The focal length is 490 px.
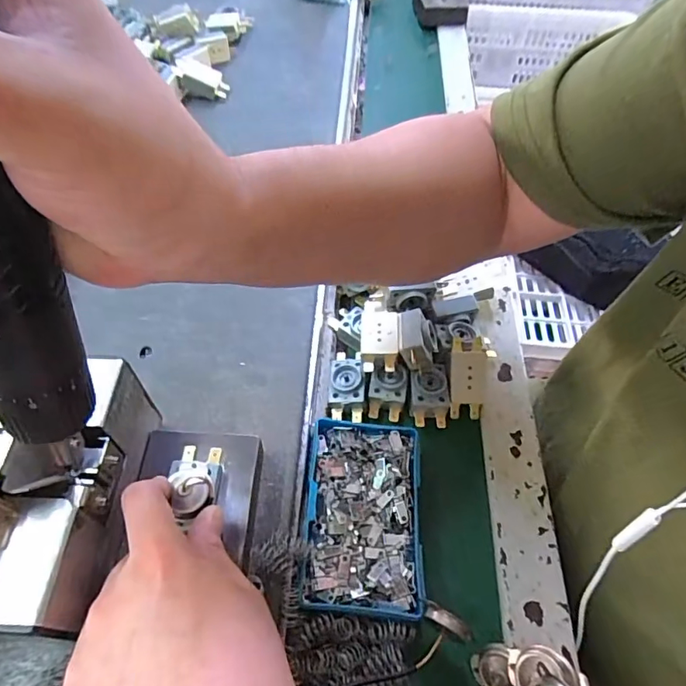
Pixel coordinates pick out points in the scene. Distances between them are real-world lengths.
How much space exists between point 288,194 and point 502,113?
0.166 metres

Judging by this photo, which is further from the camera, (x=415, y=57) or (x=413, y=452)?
(x=415, y=57)

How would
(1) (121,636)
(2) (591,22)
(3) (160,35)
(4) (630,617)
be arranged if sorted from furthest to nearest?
(2) (591,22) > (3) (160,35) > (4) (630,617) > (1) (121,636)

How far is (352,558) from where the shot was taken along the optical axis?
0.288m

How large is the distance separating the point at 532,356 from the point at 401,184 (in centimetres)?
49.2

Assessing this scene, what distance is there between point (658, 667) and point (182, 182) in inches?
13.49

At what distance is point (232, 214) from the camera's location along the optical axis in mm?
153

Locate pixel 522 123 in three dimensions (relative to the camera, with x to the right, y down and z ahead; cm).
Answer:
(9.6, -11.8, 27.0)

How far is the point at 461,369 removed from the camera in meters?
0.359

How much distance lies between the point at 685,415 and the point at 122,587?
0.918 feet

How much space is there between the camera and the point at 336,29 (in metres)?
0.632

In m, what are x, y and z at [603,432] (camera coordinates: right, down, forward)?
(0.162, 0.056, 0.312)

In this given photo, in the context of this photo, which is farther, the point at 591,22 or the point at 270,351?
the point at 591,22

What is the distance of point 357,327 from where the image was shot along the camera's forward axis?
38.3 centimetres

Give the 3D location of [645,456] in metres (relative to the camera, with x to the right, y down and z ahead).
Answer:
(0.167, 0.063, 0.279)

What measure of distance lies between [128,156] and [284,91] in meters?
0.486

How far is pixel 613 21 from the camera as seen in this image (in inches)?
46.37

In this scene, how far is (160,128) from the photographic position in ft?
0.386

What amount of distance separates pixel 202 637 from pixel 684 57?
0.299m

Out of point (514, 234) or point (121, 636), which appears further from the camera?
point (514, 234)

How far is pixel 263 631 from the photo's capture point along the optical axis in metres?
0.177

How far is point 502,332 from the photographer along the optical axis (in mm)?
411

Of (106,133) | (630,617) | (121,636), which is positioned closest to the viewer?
(106,133)
